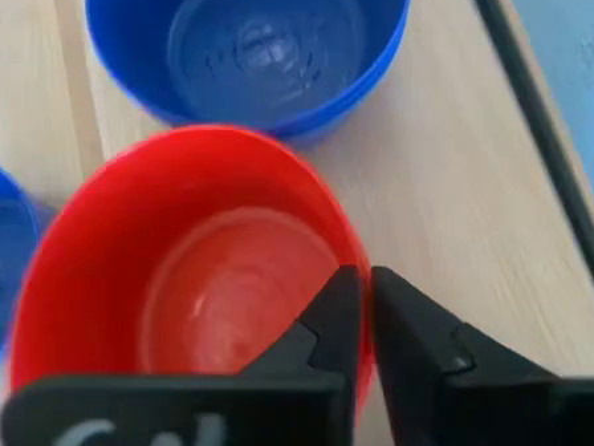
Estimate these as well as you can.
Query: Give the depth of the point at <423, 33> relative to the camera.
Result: 12.4 inches.
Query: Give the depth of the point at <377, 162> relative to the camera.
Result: 11.3 inches.
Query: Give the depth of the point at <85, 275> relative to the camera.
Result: 6.1 inches.
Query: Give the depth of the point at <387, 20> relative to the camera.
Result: 9.2 inches.
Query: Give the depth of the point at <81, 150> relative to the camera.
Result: 13.1 inches.
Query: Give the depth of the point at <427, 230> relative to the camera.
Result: 10.6 inches.
